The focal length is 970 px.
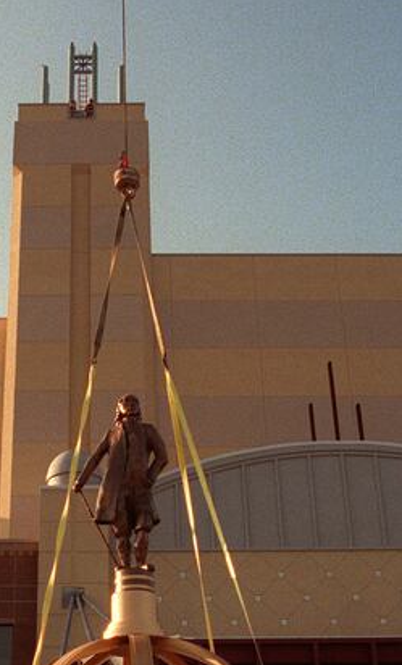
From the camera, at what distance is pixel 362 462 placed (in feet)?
95.8

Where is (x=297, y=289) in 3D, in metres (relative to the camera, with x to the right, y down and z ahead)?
(4.26, -1.78, 43.99)

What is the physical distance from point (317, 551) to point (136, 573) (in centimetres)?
2039

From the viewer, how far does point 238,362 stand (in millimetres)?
41547

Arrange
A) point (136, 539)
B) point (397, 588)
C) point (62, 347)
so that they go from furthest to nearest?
point (62, 347) → point (397, 588) → point (136, 539)

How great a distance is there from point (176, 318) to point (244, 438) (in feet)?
20.5

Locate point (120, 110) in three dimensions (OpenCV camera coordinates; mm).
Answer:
(-3892, -10343, 47904)

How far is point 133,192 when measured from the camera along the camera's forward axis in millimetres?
8244

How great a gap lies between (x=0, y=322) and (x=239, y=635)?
1005 inches

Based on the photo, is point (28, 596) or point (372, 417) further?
point (372, 417)

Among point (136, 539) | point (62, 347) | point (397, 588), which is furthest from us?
point (62, 347)

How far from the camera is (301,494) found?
92.6 feet

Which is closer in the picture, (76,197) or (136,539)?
(136,539)

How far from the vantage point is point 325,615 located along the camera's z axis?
25.2 meters

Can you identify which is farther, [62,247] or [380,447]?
[62,247]

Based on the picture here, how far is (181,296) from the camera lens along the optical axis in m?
43.1

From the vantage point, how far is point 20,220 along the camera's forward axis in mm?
43857

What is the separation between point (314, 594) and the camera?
1003 inches

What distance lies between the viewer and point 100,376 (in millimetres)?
39533

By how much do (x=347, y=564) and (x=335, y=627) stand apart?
183 cm

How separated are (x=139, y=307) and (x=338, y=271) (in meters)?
9.37

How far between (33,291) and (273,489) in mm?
17404

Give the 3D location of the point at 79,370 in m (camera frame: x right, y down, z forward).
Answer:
(-5.00, 1.59, 39.90)
